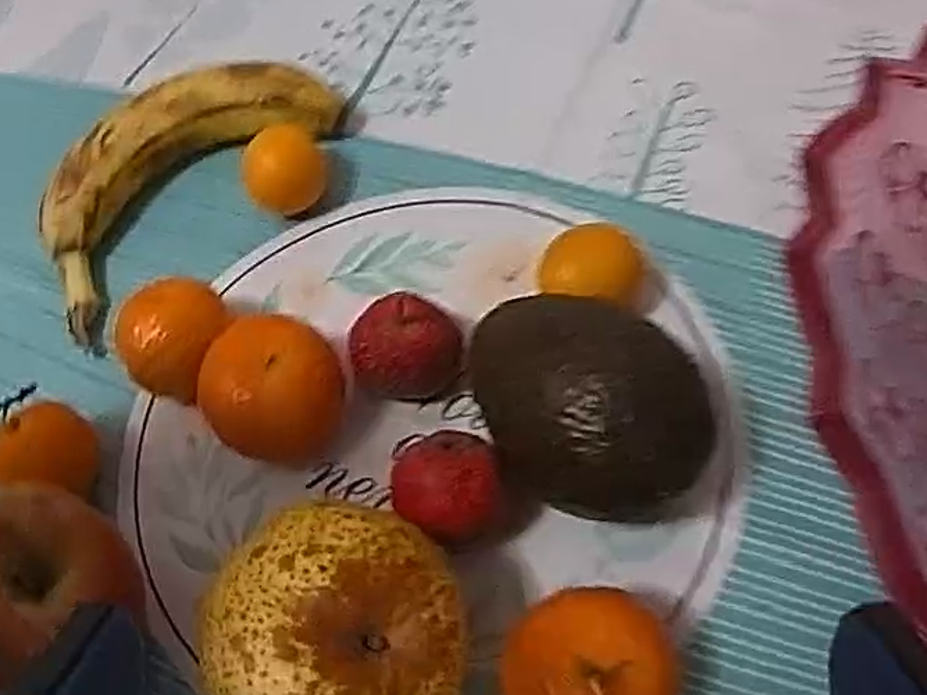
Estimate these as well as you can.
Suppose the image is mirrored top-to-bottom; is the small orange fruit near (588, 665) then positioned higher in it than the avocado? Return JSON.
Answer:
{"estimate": "yes"}
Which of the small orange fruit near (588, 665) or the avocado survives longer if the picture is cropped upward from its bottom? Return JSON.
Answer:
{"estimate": "the avocado"}
